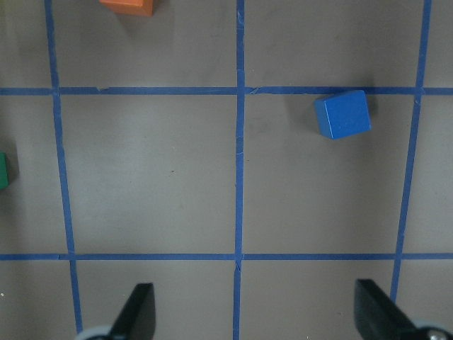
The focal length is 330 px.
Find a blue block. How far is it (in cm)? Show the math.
Position in the image: (343, 116)
Edge pixels: (318, 120), (367, 110)
Span in the image = sqrt((367 - 318)^2 + (120 - 110)^2) = 50 px
True span ≈ 6.1 cm
Depth = focal length * true span / span in the image = 330 * 6.1 / 50 = 40.3 cm
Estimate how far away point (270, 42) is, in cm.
42.7
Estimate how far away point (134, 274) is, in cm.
49.5
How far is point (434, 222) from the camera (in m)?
0.478
